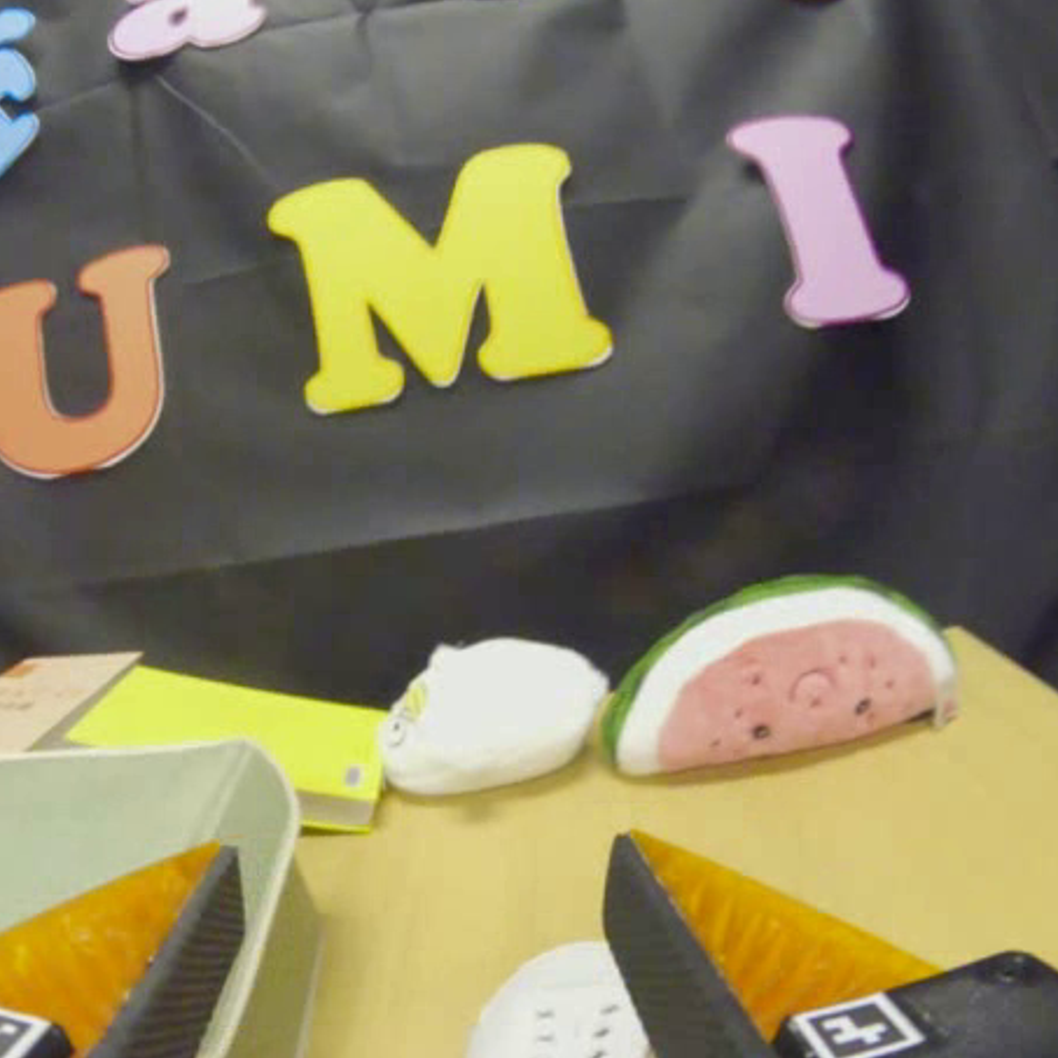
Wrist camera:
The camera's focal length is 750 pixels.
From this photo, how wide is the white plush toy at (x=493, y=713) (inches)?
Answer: Something like 7.4 inches.
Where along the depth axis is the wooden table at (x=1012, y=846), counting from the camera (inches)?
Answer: It's 12.8 inches away.
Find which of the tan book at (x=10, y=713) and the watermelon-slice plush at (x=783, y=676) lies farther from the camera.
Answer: The tan book lies farther out.
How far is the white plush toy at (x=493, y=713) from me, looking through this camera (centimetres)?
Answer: Maybe 55.8 centimetres.
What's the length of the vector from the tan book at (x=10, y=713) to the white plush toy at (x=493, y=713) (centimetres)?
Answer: 43.0 centimetres or so.
